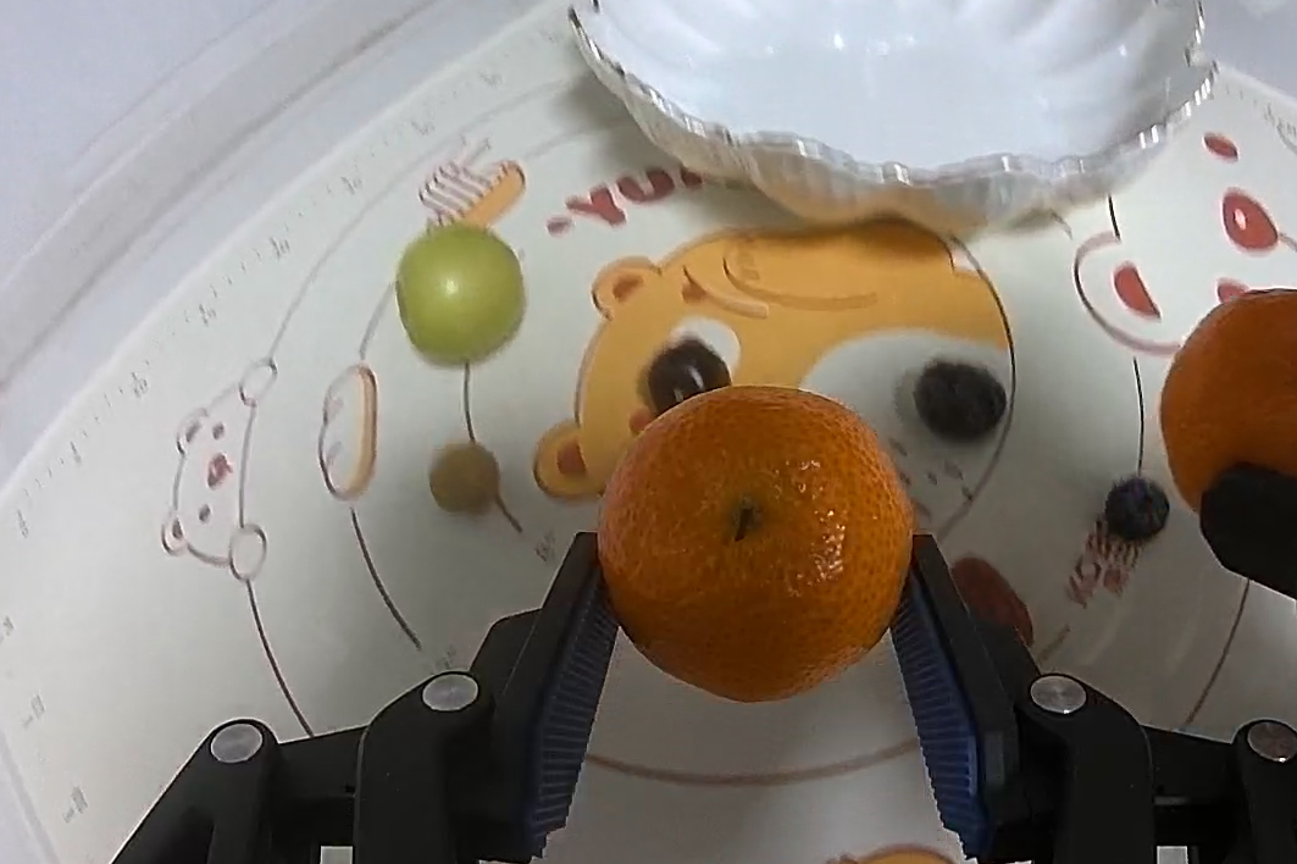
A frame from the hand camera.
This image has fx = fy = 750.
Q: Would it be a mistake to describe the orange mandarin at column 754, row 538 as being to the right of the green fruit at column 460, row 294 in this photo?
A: no
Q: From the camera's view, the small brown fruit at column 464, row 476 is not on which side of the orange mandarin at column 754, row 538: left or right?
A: right
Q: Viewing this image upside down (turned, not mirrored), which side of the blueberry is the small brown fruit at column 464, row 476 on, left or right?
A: right
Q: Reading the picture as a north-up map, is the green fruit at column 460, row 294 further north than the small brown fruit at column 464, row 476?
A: yes
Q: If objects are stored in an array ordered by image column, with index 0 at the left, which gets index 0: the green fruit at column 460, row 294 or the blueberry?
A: the green fruit
